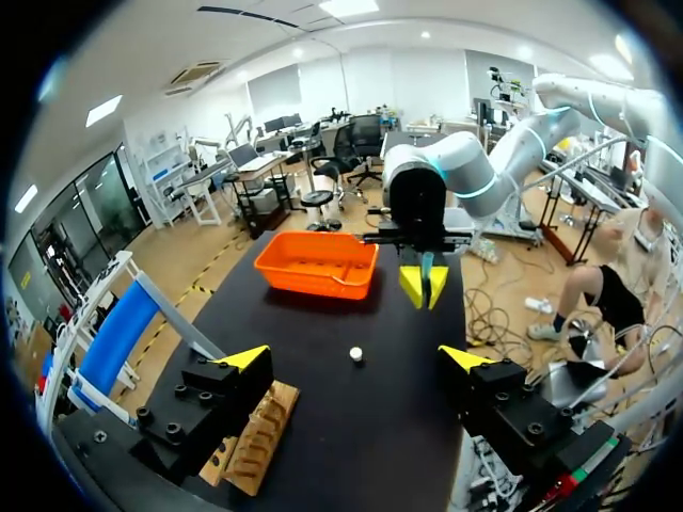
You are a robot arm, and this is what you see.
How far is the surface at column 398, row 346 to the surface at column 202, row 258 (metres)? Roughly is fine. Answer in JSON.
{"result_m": 2.5}
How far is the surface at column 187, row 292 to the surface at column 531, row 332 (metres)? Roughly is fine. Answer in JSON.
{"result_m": 2.9}
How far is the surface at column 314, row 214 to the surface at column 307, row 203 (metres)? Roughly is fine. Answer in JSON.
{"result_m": 0.6}
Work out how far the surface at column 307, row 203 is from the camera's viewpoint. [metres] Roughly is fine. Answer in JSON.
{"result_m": 1.9}
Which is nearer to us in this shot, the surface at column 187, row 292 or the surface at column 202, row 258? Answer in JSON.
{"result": "surface at column 187, row 292"}
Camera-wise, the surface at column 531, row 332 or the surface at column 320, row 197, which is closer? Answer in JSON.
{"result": "surface at column 531, row 332"}
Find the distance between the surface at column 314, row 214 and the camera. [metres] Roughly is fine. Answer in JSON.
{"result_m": 2.5}
